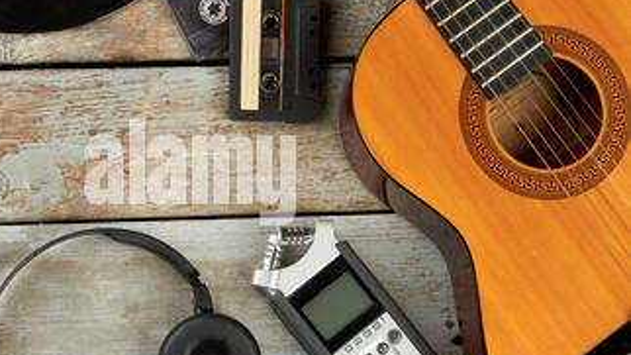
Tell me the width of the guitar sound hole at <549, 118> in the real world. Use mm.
Probably around 77 millimeters.
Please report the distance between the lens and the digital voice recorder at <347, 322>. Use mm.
It's about 937 millimeters away.
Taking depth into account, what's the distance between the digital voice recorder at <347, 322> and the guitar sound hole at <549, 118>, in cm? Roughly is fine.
Roughly 20 centimeters.
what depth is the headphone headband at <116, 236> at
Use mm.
It's about 952 millimeters away.
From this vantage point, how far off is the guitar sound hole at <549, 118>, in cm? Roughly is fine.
Somewhere near 93 centimeters.
